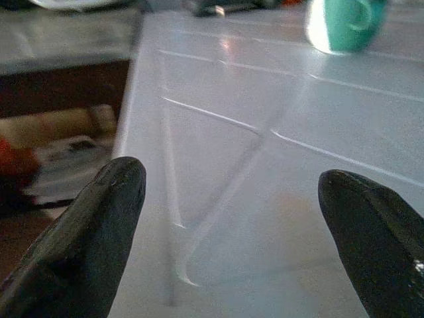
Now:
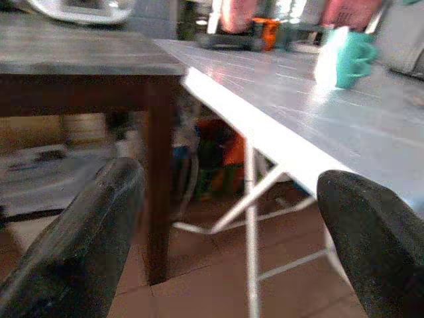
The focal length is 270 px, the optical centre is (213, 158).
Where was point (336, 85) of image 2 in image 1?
[332, 49]
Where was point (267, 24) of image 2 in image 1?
out of view
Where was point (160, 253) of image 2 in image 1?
hidden
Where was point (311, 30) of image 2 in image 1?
out of view
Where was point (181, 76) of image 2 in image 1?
[128, 60]
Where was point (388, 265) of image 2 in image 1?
on the gripper
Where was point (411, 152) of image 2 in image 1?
hidden
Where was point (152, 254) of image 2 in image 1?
hidden
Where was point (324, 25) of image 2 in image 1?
out of view
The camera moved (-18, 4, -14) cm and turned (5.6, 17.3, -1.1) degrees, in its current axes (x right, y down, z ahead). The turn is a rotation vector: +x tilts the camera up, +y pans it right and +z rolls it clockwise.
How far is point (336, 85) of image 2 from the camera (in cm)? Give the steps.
In image 1: (332, 49)
Lens distortion: small
With the camera's turn undone = (332, 49) rotated by (-5.6, -17.3, 1.1) degrees = (243, 87)
Parallax in x = 243 - 336 = -93 px
Pixels from centre = 243 - 213 = 30 px
Depth = (focal length · move right - pixels from centre · move ahead) / parallax = (270 · (-18) - 30 · (-14)) / (-93) = (-4860 - (-420)) / (-93) = -4440 / (-93) = 47.7 cm
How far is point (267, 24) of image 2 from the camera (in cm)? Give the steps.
In image 1: out of view, so can't triangulate
Depth ≈ 78.9 cm
